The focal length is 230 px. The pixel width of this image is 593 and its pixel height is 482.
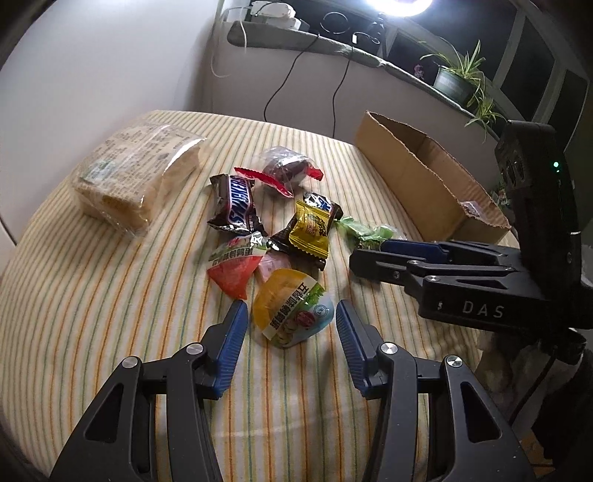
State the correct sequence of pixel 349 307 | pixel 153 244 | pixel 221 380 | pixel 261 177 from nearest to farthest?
pixel 221 380 < pixel 349 307 < pixel 153 244 < pixel 261 177

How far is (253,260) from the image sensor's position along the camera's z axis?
0.124m

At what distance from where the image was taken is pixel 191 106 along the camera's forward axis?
482mm

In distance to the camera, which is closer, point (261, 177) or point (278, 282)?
point (278, 282)

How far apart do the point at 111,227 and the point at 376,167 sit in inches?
12.82

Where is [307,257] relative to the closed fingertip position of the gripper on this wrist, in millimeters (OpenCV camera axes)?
(10, -28, 13)

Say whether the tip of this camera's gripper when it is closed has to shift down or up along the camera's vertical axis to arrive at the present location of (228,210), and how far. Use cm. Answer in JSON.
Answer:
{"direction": "up", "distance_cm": 5.9}

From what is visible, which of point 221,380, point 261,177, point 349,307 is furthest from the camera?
point 261,177

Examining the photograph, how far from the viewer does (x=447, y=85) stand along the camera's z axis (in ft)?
1.595

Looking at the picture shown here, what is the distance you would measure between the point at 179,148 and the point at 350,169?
0.207 meters

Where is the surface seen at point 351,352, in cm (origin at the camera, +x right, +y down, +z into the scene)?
(2.4, 4.3, 8.4)

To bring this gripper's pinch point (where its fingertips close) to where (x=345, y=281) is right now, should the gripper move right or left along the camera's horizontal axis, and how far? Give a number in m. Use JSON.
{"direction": "right", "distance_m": 0.038}

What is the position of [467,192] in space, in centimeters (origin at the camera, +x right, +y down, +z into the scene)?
(29.5, -9.1, 29.2)

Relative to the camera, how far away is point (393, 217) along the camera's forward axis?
0.769ft

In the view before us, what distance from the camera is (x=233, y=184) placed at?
0.169 m

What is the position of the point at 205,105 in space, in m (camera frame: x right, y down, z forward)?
(-0.253, -0.411, 0.536)

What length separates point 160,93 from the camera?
31.7cm

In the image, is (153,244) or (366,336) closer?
(366,336)

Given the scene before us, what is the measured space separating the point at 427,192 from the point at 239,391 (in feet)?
0.809

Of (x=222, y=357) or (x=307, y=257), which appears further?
(x=307, y=257)

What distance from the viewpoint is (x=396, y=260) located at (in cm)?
13.0

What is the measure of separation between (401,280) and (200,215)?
14.5cm

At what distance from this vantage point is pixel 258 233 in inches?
5.55

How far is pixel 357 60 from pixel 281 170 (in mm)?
530

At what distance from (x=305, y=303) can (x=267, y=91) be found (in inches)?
23.67

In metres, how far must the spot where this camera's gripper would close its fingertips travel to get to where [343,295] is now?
0.039

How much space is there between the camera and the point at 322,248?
0.474 ft
